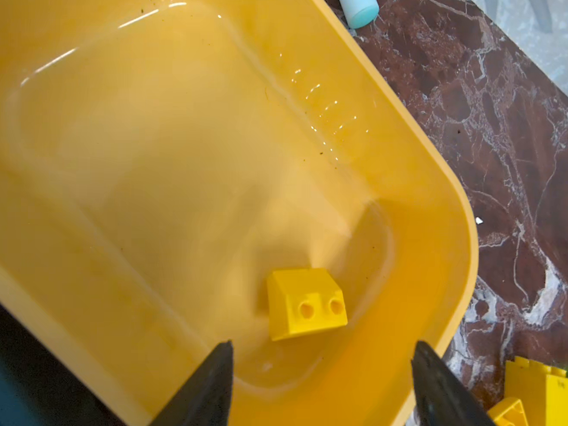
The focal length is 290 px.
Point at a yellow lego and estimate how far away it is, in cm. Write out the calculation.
Location: (305, 296)
Edges: (269, 306), (342, 293)
Span in the image = sqrt((342 - 269)**2 + (306 - 293)**2) = 74 px
Real span ~ 4.1 cm
Depth = focal length * real span / span in the image = 290 * 4.1 / 74 = 16.1 cm
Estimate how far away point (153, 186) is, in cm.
15.9
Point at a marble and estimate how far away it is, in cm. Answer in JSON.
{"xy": [535, 163], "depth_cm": 28.8}
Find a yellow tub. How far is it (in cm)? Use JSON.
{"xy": [165, 138], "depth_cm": 16.6}
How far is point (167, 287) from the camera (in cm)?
15.3
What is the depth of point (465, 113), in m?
0.265
